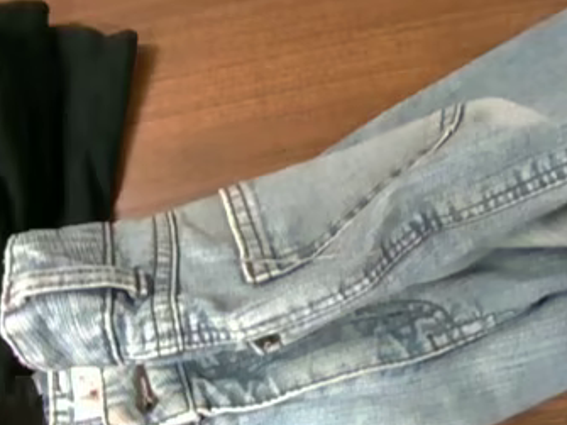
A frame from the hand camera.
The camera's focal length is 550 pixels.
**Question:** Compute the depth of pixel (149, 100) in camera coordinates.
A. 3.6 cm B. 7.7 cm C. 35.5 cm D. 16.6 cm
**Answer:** C. 35.5 cm

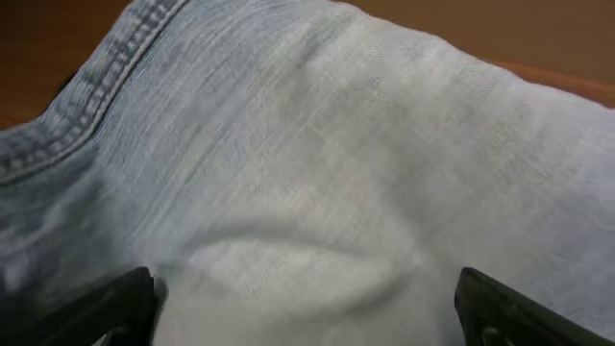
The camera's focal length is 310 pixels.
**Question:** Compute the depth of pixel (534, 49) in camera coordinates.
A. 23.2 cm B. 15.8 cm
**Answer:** A. 23.2 cm

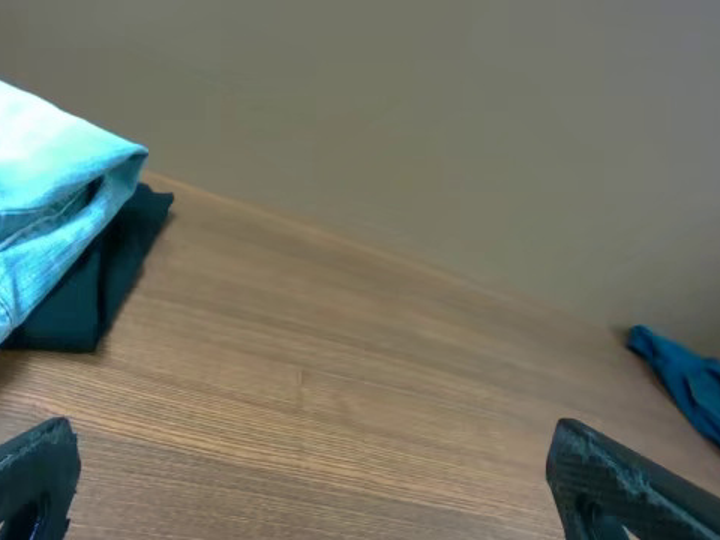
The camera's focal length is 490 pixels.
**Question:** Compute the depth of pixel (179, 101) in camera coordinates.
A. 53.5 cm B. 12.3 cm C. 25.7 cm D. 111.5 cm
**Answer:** A. 53.5 cm

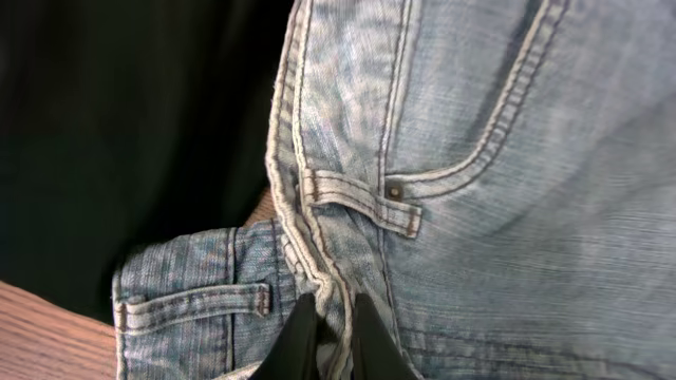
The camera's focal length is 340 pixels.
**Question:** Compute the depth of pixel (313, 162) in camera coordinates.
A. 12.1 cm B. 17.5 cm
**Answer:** A. 12.1 cm

